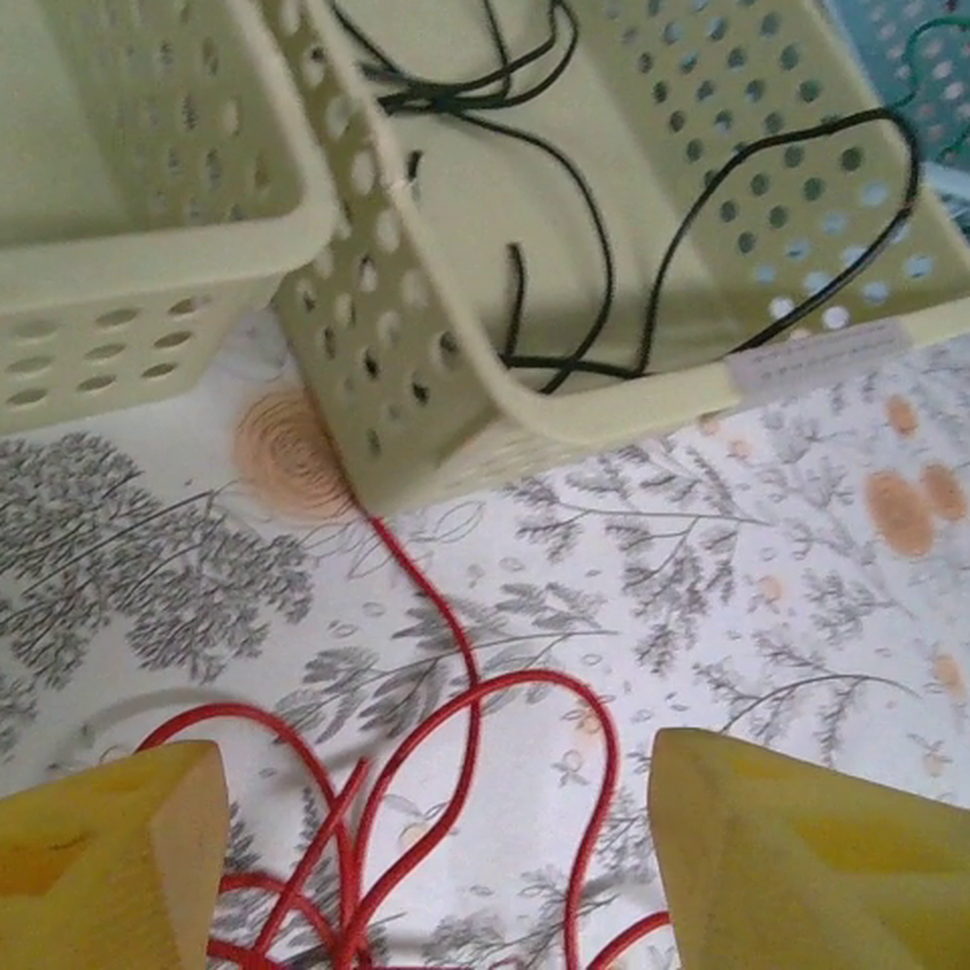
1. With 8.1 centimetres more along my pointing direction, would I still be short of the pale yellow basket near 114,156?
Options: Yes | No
Yes
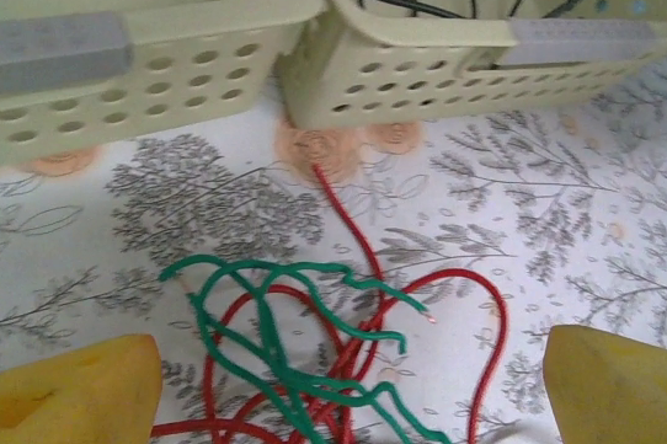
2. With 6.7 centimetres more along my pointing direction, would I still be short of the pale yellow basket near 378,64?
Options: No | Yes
Yes
